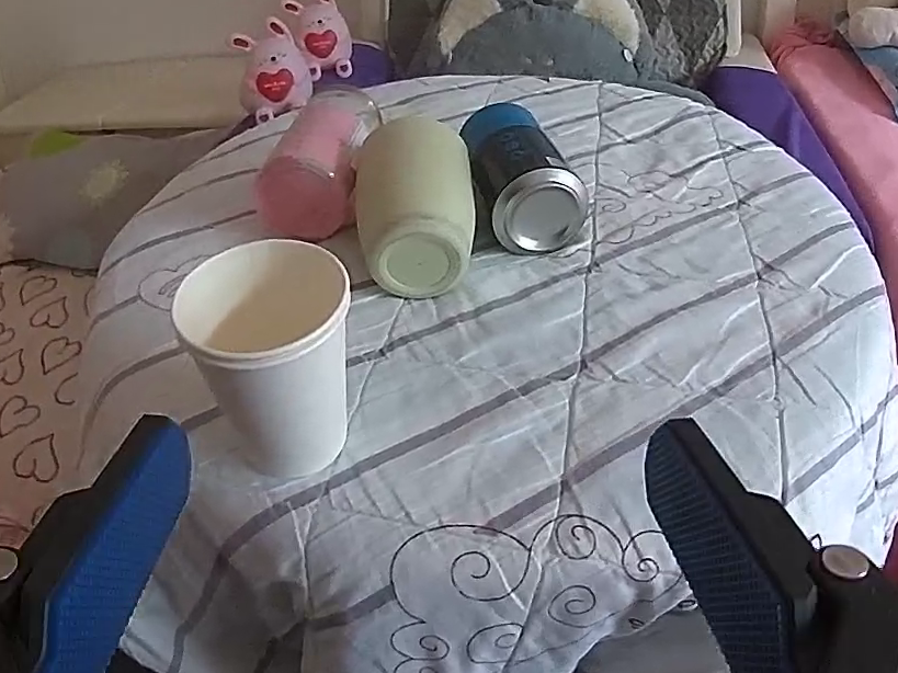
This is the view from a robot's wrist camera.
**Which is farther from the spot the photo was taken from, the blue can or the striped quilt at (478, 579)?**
the blue can

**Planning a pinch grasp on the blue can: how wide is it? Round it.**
about 6 cm

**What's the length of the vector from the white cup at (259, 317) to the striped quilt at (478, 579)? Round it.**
about 15 cm

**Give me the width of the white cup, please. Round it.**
about 6 cm

